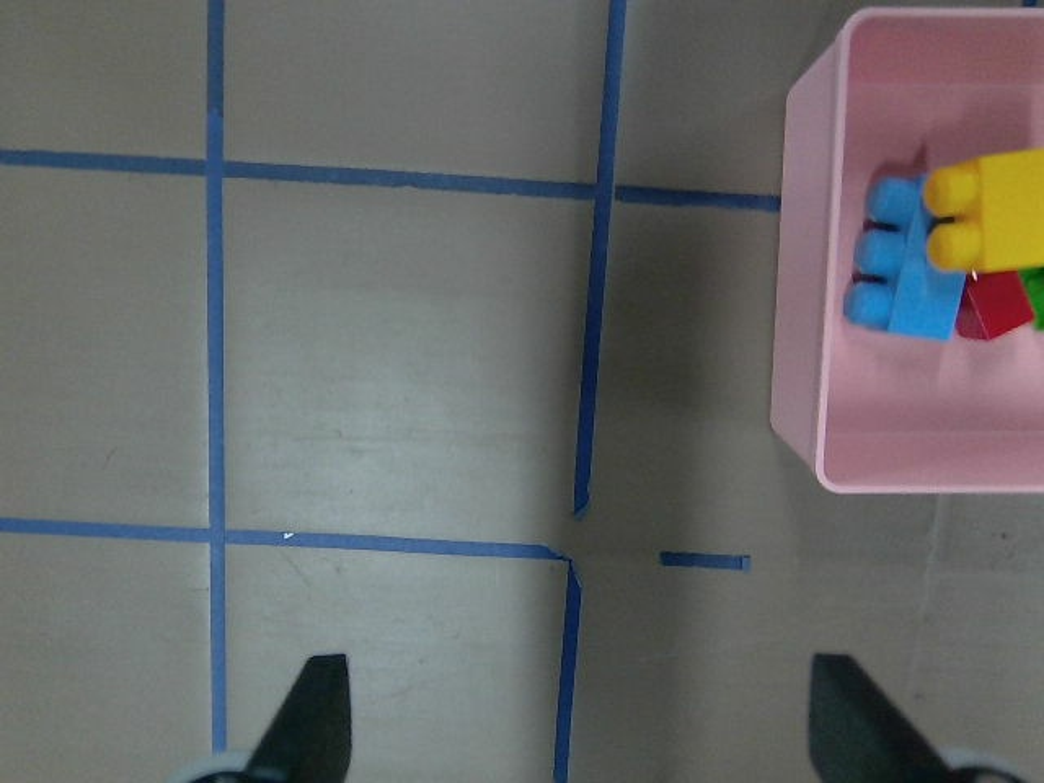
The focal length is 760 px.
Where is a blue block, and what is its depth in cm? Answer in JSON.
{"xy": [911, 300], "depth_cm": 44.5}
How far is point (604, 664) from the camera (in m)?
0.530
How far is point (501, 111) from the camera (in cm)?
46.4
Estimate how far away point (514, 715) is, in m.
0.535
